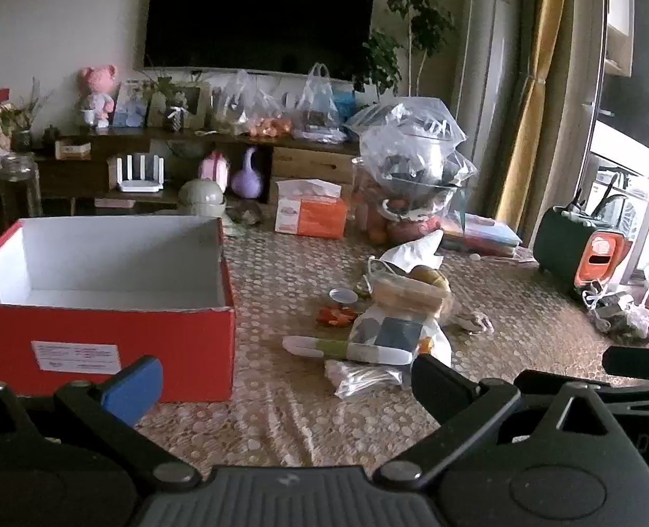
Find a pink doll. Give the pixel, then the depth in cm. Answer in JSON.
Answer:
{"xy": [99, 94], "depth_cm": 173.2}

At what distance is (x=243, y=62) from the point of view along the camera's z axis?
179.2 cm

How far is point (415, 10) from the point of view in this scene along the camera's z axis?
165.6cm

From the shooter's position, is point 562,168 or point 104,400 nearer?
point 104,400

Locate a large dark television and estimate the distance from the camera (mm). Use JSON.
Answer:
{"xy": [259, 12], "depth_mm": 1673}

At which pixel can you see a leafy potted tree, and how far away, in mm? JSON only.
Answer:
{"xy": [415, 20], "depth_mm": 1661}

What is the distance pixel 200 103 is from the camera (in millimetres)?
1896

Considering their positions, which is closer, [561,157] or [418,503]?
[418,503]

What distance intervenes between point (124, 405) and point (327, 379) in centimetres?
31.1

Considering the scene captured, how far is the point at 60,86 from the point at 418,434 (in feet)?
8.099

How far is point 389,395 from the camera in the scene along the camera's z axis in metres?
0.381

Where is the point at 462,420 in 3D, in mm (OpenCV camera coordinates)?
(32, 35, 78)

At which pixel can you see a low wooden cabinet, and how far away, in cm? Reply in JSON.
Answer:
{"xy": [74, 177], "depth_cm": 168.9}

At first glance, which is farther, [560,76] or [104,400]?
[560,76]

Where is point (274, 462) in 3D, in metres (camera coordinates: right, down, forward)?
(-0.038, 0.162, 0.284)

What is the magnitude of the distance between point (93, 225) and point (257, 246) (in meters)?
0.295

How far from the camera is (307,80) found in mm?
1826

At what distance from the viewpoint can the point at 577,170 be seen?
152.7 centimetres

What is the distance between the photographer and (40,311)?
24.1 centimetres

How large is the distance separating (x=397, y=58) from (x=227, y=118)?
0.922 m

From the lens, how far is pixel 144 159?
184.1cm
